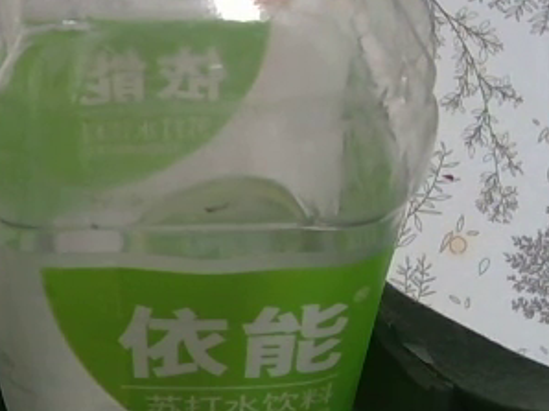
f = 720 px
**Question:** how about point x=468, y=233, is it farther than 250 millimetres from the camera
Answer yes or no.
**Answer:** yes

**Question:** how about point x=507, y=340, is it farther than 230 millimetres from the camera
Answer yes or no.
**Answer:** yes

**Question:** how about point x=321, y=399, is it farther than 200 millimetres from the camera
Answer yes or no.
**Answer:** no

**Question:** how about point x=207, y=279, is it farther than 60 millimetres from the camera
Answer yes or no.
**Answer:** yes

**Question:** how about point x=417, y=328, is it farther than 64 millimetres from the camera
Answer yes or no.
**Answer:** yes

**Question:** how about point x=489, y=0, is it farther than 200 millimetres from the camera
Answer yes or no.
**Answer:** yes

